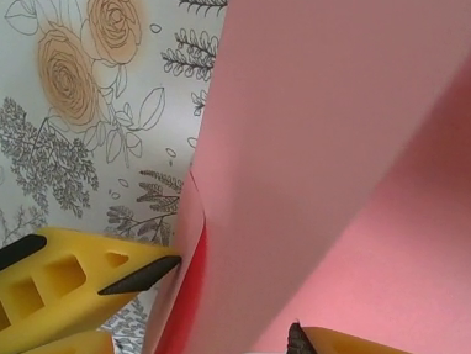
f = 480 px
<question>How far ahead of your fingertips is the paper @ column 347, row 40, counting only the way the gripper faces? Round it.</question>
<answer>3cm</answer>
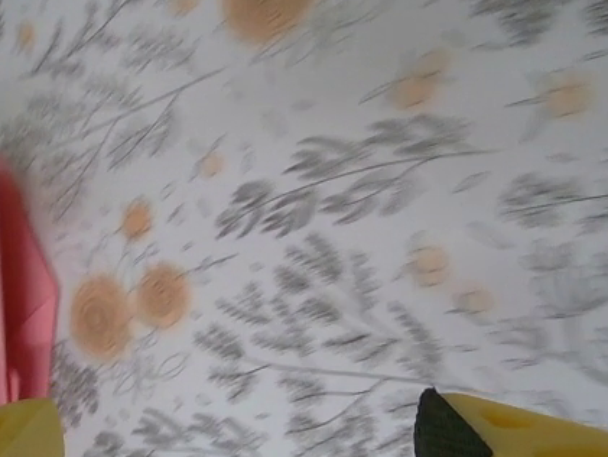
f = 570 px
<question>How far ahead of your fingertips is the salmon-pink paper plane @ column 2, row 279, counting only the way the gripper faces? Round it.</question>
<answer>20cm</answer>
